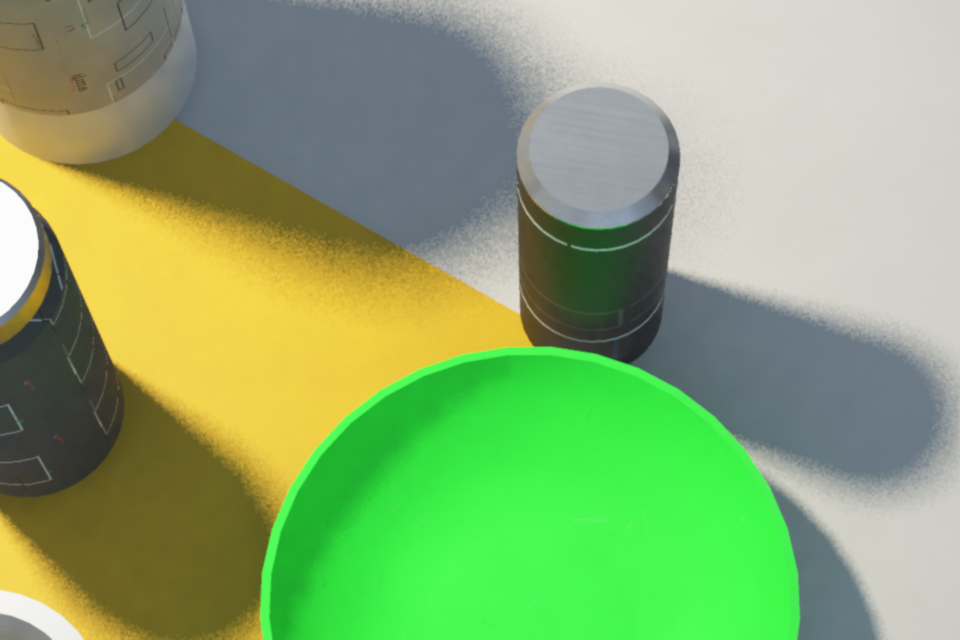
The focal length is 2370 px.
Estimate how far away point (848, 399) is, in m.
0.870
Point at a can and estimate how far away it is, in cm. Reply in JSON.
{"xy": [595, 219], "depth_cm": 75.4}
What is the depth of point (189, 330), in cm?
88.6
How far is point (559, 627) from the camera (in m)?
0.833
